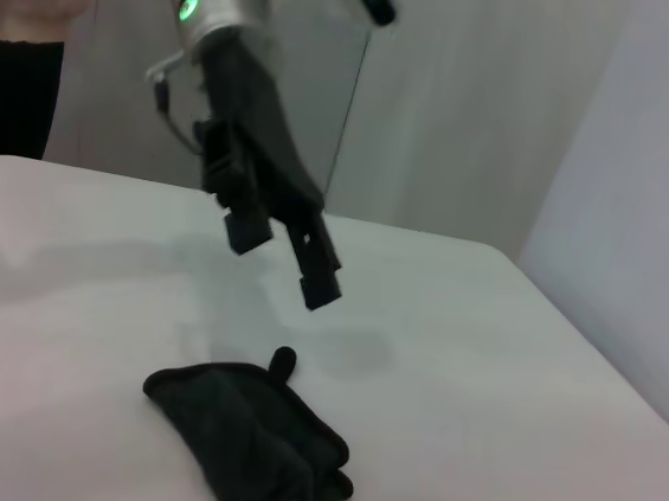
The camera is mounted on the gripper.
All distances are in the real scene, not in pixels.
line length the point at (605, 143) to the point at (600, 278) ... 6 inches
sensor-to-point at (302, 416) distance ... 18 inches
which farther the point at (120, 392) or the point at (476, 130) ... the point at (476, 130)
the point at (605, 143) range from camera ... 32 inches
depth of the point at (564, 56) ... 37 inches
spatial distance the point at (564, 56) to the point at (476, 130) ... 9 inches
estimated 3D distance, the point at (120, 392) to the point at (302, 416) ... 4 inches
